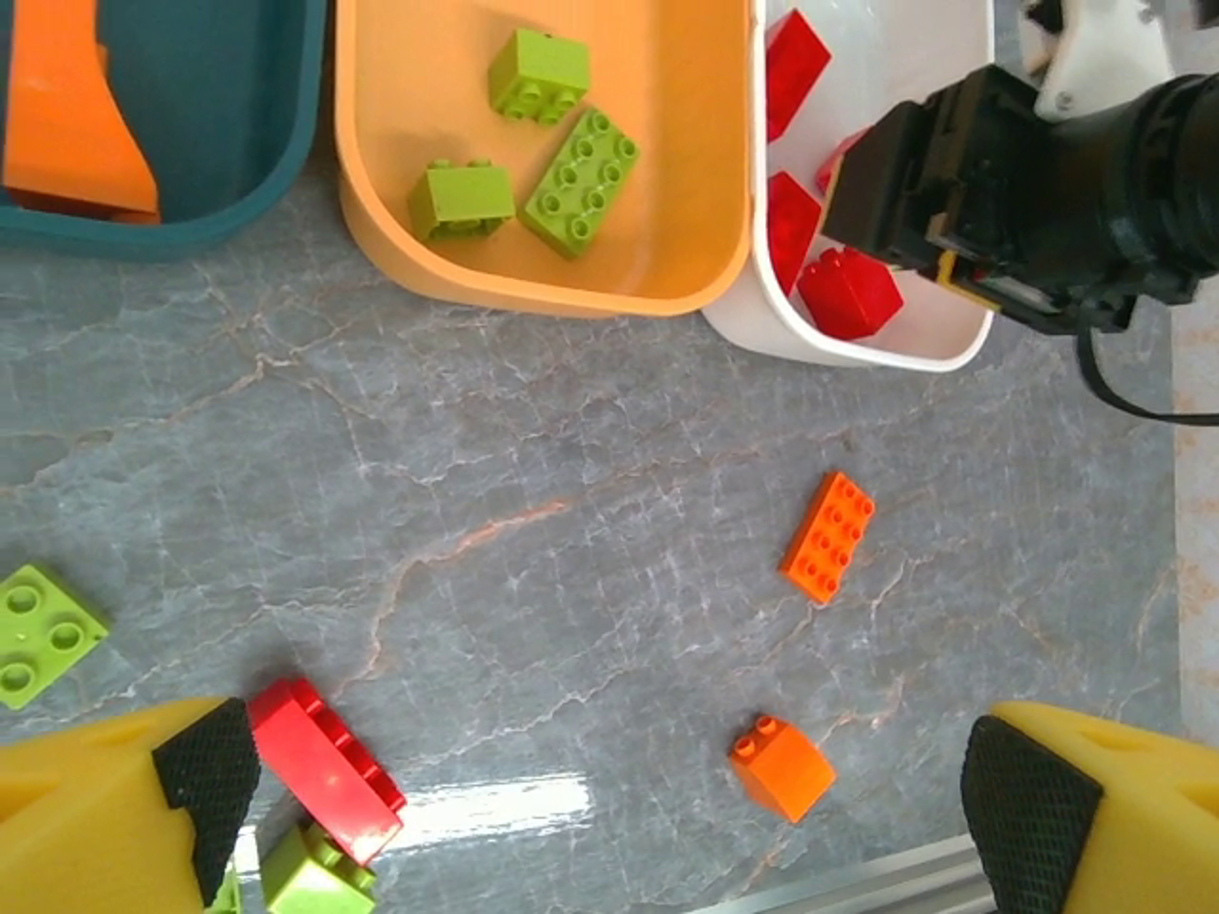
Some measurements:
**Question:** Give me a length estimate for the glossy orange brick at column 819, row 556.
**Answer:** Probably 63 mm.

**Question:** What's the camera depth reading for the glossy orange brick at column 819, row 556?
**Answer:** About 387 mm from the camera.

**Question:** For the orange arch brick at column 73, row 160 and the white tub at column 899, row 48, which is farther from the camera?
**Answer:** I think the white tub.

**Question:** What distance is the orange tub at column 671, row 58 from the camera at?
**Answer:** Somewhere near 351 mm.

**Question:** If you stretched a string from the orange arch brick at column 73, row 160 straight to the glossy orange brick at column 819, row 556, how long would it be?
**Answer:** 347 mm

